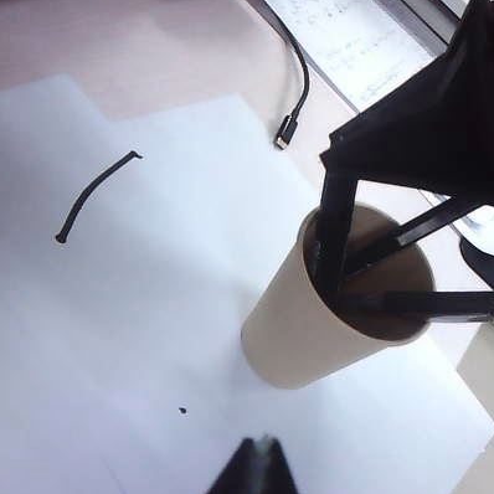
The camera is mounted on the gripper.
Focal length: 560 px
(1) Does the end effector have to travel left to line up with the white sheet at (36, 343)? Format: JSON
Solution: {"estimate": true}
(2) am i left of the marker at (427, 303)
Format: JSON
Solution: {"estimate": true}
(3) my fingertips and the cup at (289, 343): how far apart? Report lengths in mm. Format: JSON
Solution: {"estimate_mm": 172}
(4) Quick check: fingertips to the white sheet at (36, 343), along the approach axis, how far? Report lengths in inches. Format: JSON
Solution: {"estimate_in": 5.5}
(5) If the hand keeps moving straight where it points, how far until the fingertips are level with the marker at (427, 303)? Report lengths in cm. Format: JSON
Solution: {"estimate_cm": 13.9}
